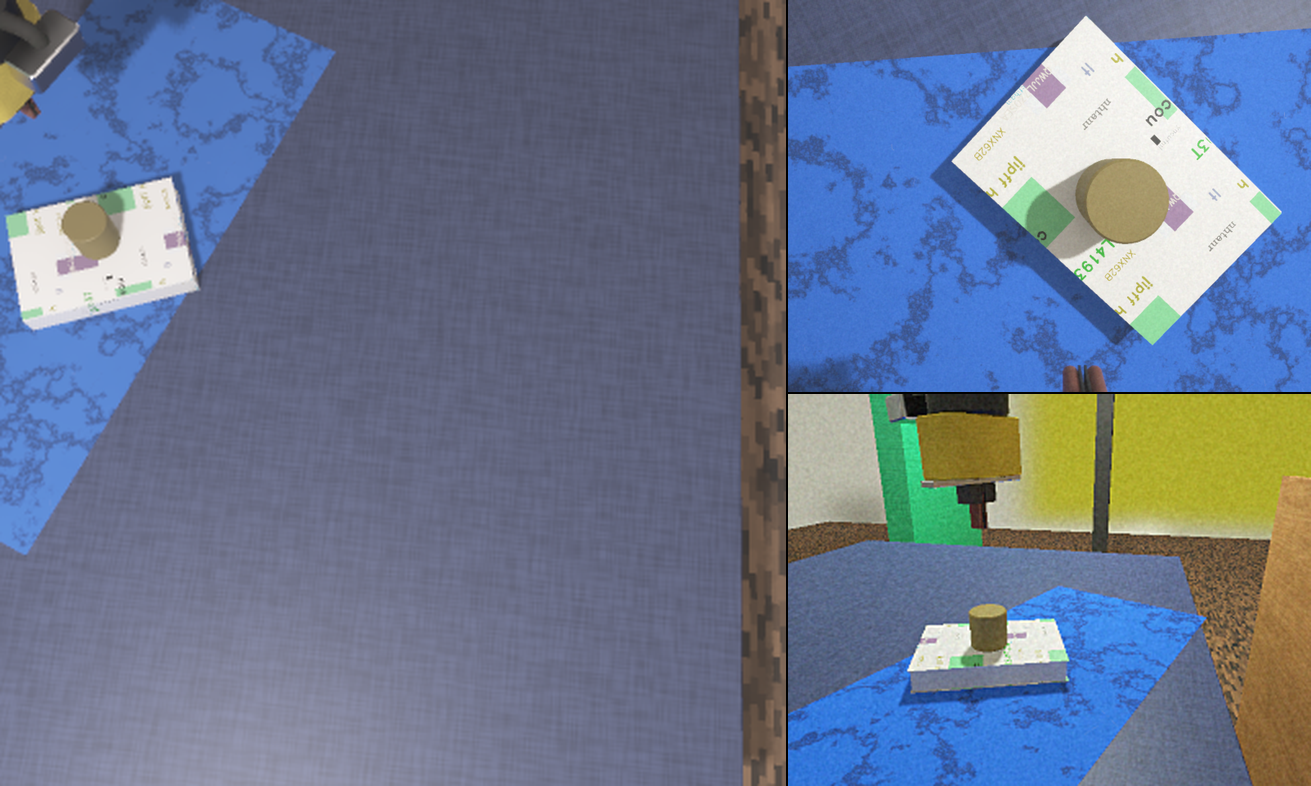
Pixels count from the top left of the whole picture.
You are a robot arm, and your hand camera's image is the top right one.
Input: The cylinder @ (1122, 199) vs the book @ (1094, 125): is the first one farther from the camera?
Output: No
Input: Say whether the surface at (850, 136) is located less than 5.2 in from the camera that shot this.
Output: No
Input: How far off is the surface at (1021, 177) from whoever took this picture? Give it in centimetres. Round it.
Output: 26
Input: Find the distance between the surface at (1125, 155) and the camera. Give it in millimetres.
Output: 259
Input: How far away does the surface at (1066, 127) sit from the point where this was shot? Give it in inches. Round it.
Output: 10
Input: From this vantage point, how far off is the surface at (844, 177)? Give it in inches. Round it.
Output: 11
